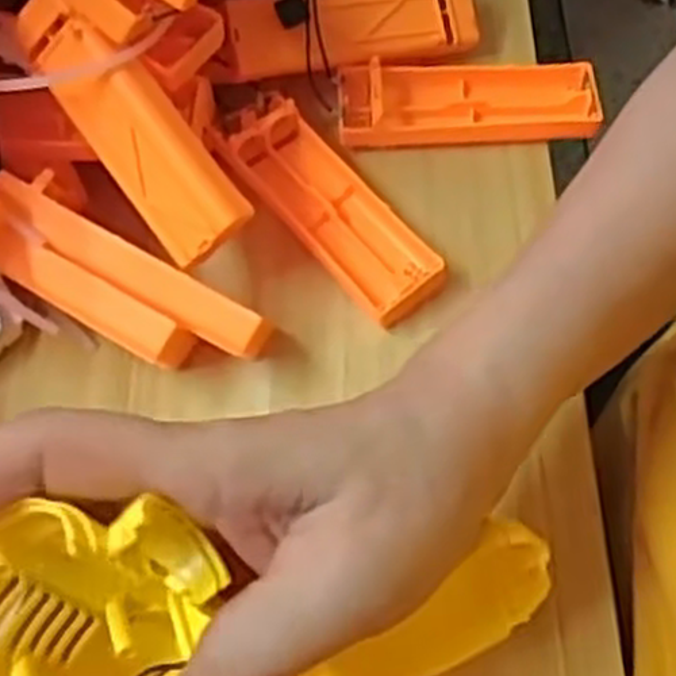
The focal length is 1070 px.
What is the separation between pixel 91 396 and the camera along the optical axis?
401 mm

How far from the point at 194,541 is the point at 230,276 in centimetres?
17.7

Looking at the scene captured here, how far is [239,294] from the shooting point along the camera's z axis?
0.421 metres

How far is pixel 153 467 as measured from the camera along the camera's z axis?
25.6cm

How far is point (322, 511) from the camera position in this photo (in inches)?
10.24

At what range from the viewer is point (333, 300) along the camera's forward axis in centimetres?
41.7

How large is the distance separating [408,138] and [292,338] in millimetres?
95

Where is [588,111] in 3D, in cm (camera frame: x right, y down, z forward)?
(10.6, -9.6, 43.9)

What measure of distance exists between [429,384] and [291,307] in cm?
13.3

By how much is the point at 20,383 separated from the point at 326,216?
127 mm

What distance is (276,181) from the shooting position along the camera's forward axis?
0.433 meters

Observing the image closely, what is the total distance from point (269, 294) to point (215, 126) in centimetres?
7.2

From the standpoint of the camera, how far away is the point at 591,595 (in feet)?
1.167

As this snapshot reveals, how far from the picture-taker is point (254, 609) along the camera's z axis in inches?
9.95

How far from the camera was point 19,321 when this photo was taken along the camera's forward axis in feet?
1.327

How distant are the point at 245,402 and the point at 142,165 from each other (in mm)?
94

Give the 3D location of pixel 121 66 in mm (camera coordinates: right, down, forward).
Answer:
(-75, -94, 367)

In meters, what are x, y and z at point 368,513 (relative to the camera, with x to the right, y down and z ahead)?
(0.008, 0.040, 0.258)
